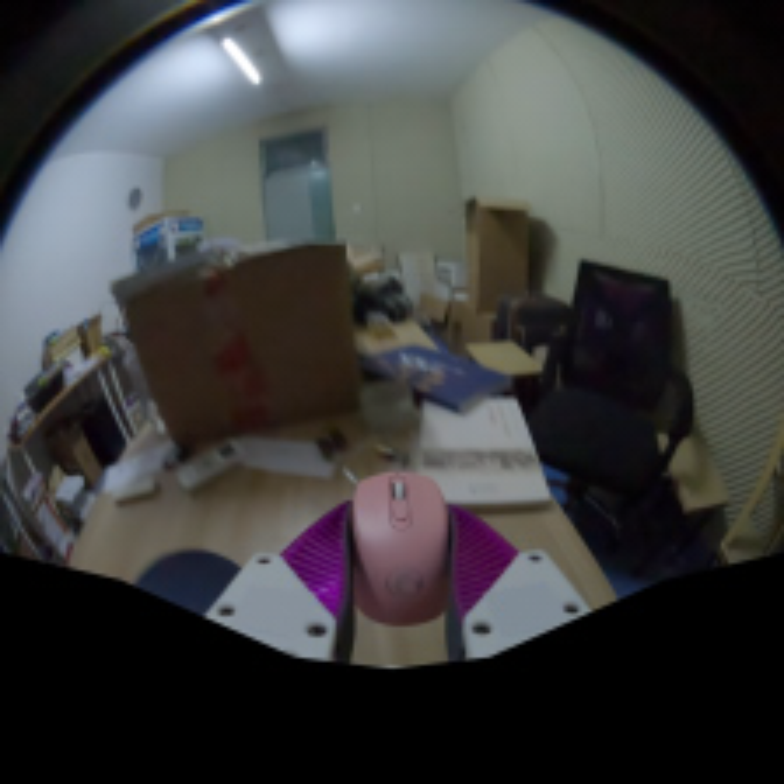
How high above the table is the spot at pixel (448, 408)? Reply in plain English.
The spot at pixel (448, 408) is 18mm above the table.
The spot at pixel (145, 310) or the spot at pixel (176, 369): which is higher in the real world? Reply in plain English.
The one that's higher is the spot at pixel (145, 310).
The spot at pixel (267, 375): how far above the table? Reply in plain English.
The spot at pixel (267, 375) is 109mm above the table.
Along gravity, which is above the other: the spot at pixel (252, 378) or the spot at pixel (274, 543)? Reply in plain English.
The one that's higher is the spot at pixel (252, 378).
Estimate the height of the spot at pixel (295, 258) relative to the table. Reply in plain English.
The spot at pixel (295, 258) is 292mm above the table.
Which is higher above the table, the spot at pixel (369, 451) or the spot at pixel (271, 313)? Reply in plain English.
The one that's higher is the spot at pixel (271, 313).
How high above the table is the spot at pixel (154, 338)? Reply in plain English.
The spot at pixel (154, 338) is 227mm above the table.
